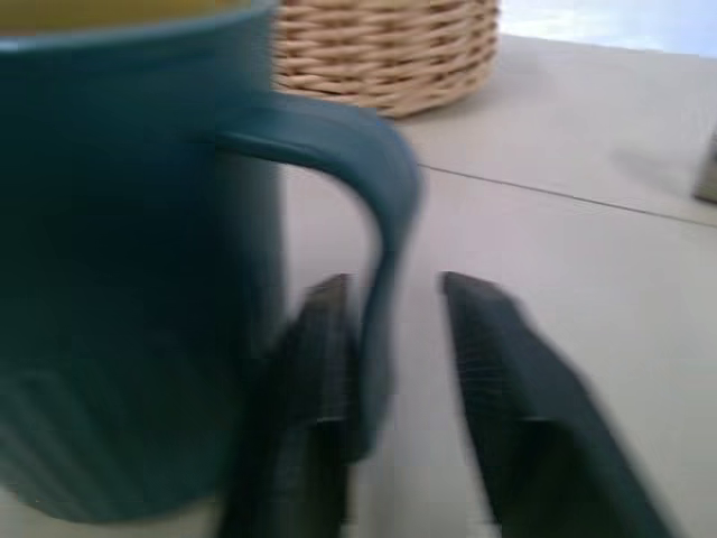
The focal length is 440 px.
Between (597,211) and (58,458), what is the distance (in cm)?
23.3

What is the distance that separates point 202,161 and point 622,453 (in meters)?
0.070

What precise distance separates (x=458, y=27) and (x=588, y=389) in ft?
0.946

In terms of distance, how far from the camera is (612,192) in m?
0.230

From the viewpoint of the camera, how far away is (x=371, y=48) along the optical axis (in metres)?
0.267

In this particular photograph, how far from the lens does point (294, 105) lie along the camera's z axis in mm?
69

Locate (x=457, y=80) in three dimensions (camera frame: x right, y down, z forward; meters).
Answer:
(0.074, -0.134, 0.312)

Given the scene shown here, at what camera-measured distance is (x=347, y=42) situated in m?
0.264

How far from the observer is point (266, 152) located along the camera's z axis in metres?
0.058

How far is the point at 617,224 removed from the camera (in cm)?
20.9

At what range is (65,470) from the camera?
0.286 ft

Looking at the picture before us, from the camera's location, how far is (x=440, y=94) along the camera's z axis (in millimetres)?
305

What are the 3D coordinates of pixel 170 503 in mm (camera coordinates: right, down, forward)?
(-41, 53, 98)

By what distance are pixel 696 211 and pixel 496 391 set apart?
217mm

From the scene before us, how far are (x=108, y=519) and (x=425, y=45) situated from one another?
28.6 cm

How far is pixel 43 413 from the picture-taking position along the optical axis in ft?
0.253

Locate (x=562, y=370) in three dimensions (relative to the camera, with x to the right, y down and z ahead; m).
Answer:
(0.031, 0.015, 0.065)

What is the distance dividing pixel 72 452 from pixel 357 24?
0.258m
